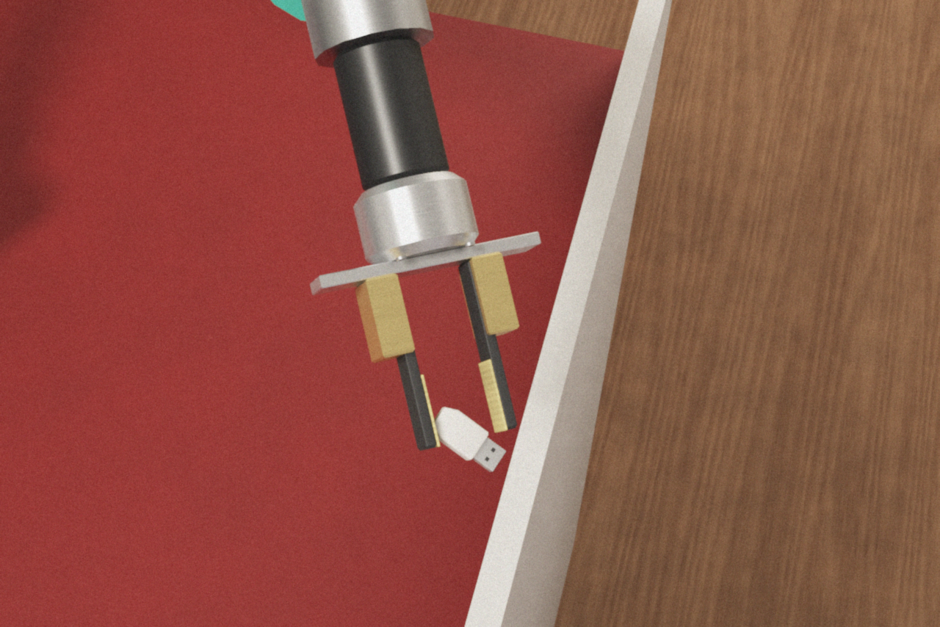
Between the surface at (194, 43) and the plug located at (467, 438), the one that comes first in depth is the plug located at (467, 438).
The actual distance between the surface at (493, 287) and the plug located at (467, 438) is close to 0.07 metres.
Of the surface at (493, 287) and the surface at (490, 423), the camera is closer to the surface at (493, 287).
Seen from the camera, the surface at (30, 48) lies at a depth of 1.41 metres.
